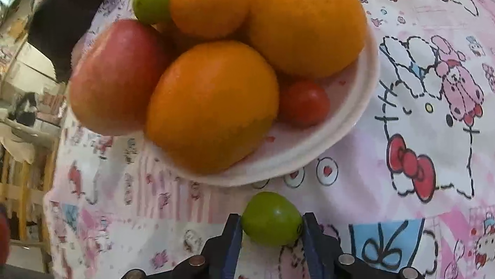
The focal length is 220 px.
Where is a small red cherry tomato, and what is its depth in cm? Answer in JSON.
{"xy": [303, 102], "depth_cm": 12.1}
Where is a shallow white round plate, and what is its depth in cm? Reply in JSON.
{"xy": [364, 86], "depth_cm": 11.7}
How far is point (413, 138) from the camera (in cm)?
12.2
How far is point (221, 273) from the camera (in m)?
0.07
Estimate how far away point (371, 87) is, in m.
0.11
